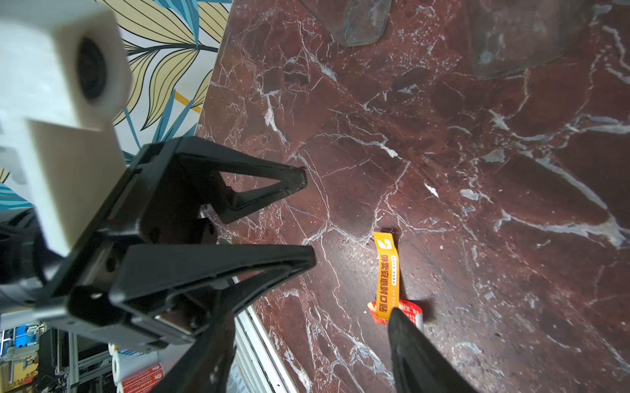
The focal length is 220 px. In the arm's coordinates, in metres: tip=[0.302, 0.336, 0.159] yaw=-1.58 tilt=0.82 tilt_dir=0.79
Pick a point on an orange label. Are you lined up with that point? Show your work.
Orange label: pixel (388, 288)
Where the gripper would land if lowered vertically: (405, 261)
Gap right in the picture ~ -0.015 m
Gap up in the picture ~ -0.025 m
Picture right, in the arm's axes = (cos(yaw), sin(yaw)) = (cos(-1.58), sin(-1.58)) = (-0.009, -1.000)
Picture up, in the arm's axes = (-sin(yaw), cos(yaw)) = (1.000, -0.009)
Move = gap right * picture right + gap up * picture up = -0.015 * (-0.009, -1.000) + (-0.025) * (1.000, -0.009) = (-0.025, 0.015) m
Target = tip + move = (0.302, 0.336) + (-0.025, 0.015) = (0.277, 0.351) m
Distance to move = sqrt((-0.025)**2 + 0.015**2) = 0.029 m
Lined up (within 0.02 m)? 0.029 >= 0.02, so no
